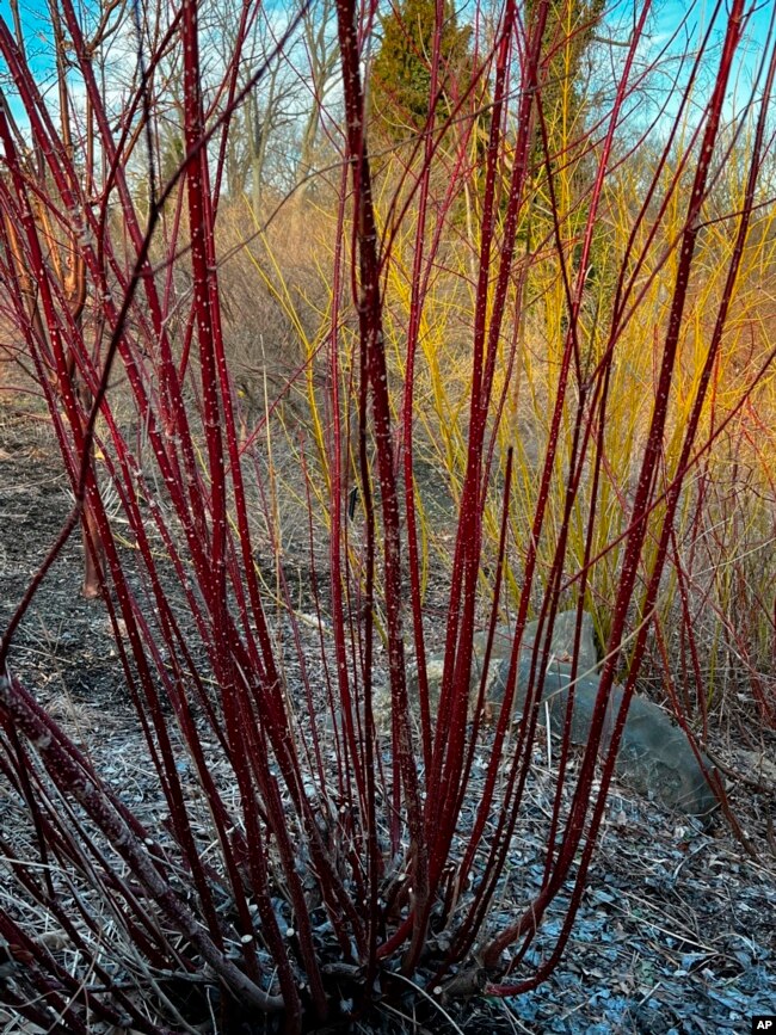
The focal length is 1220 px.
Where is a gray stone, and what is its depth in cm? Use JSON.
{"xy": [642, 729], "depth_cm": 288.8}
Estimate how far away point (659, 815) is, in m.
2.741
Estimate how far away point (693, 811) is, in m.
2.772
